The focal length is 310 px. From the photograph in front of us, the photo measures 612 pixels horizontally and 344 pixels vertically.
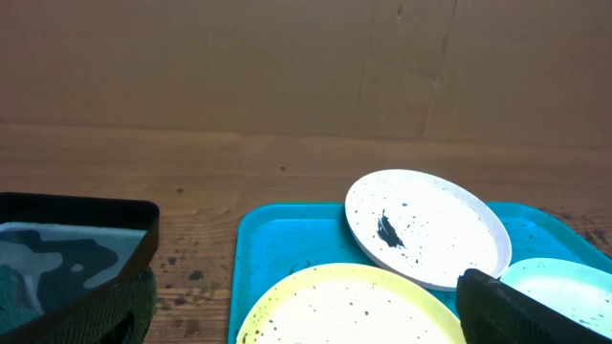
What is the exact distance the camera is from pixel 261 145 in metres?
0.56

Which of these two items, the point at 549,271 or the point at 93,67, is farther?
the point at 93,67

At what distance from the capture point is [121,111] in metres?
0.56

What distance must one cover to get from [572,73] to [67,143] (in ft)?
3.04

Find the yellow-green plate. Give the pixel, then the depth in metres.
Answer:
(355, 307), 0.278 metres

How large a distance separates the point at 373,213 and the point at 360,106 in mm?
285

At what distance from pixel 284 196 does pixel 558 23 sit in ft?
1.91

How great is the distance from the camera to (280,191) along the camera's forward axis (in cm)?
43.9

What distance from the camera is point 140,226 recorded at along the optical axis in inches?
13.06

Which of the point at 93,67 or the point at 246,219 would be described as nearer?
the point at 246,219

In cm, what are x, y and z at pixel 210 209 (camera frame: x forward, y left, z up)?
(38.9, 12.0, -4.6)

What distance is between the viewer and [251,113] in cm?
58.6

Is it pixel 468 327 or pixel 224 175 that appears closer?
pixel 468 327

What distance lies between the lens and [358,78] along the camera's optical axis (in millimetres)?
572

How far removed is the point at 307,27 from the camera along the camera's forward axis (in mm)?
522

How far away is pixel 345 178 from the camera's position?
1.594 feet

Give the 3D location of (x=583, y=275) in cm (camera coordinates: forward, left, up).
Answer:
(31.8, -28.6, -10.6)

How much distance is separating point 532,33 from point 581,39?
3.93 inches
